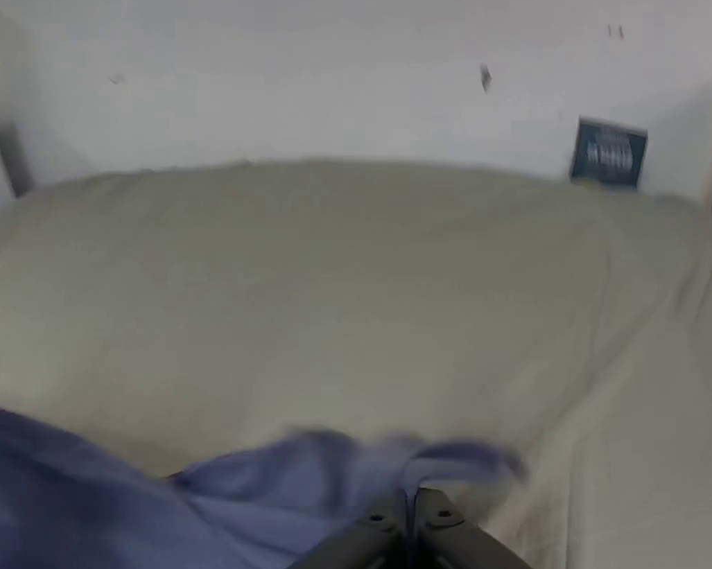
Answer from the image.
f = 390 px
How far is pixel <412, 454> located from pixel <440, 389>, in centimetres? 7.1
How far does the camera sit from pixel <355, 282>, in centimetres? 47.2
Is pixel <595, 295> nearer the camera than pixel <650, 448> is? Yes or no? No.
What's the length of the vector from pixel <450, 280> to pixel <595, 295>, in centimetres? 18.0
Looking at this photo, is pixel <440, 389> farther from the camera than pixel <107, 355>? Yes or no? No.
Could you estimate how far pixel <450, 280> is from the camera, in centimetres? 46.2
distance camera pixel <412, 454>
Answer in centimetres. 27.8
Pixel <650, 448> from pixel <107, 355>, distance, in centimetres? 56.2
